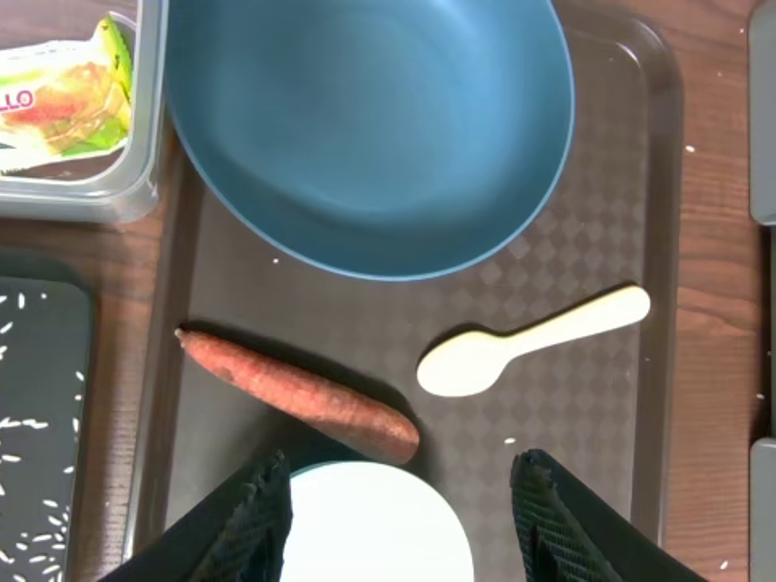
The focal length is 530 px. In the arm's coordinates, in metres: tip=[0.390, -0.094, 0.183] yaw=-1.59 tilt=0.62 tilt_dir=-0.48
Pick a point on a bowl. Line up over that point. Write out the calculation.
Bowl: pixel (374, 112)
Spot straight below the gripper: (290, 389)
Gap right in the picture ~ 0.044 m
Gap up in the picture ~ 0.153 m
Picture right, in the arm's axes = (cos(yaw), sin(yaw)) = (cos(-1.59), sin(-1.59)) = (-0.019, -1.000)
Picture up, in the arm's axes = (-sin(yaw), cos(yaw)) = (1.000, -0.019)
Move = gap right * picture right + gap up * picture up = 0.044 * (-0.019, -1.000) + 0.153 * (1.000, -0.019) = (0.152, -0.047) m
Target = tip + move = (0.390, -0.094) + (0.152, -0.047) = (0.542, -0.141) m
Distance to move = sqrt(0.152**2 + (-0.047)**2) = 0.159 m
Lined up to begin with (within 0.02 m)? 0.159 >= 0.02, so no
